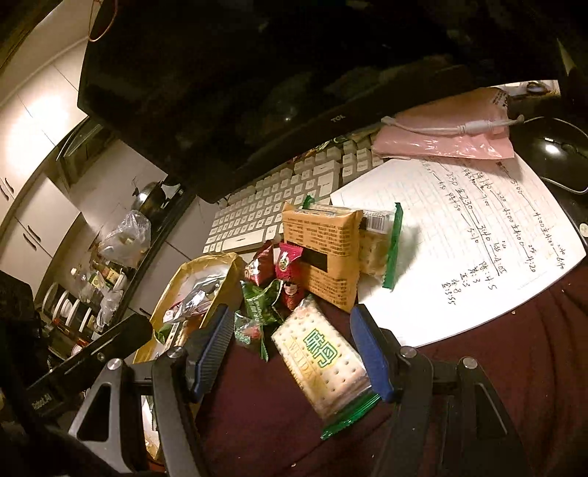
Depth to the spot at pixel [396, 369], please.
It's 67 millimetres away.

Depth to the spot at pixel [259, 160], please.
It's 344 millimetres away.

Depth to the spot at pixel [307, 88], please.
It's 219 millimetres away.

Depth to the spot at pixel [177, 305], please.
It's 331 millimetres away.

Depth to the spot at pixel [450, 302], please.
It's 117 millimetres away.

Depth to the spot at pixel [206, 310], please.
It's 252 millimetres away.

